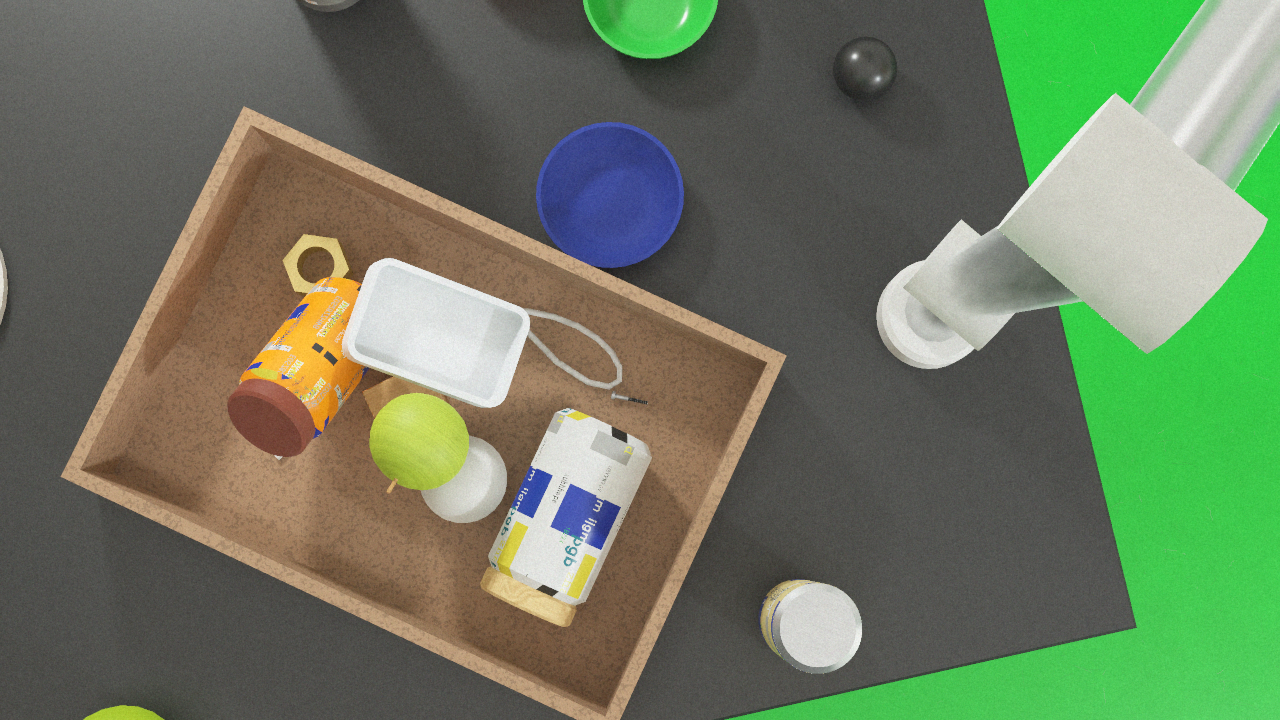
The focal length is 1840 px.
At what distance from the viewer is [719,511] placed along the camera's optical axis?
1.223 m

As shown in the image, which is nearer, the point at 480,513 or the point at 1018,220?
the point at 1018,220

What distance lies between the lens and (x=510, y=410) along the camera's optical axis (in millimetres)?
1226

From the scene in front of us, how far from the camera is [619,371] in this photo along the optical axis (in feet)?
4.018

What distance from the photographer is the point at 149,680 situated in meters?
1.211

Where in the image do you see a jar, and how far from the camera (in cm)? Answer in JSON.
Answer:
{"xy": [299, 373], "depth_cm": 112.9}

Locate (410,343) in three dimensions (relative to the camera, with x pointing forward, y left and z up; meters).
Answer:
(1.165, 0.145, 0.010)

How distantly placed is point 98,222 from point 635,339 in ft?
1.217

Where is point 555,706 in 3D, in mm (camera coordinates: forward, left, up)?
(1136, 52, -214)

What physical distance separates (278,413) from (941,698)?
106.1 centimetres

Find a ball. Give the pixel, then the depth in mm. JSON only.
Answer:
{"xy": [865, 69], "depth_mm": 1210}

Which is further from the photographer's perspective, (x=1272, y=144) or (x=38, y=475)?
(x=1272, y=144)

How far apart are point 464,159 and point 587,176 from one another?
0.084 metres

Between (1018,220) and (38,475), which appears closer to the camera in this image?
(1018,220)

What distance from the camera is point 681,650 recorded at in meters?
1.213

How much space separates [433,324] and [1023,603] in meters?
0.429

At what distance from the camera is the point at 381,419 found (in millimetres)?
1128

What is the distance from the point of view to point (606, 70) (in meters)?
1.252

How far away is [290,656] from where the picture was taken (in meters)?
1.212
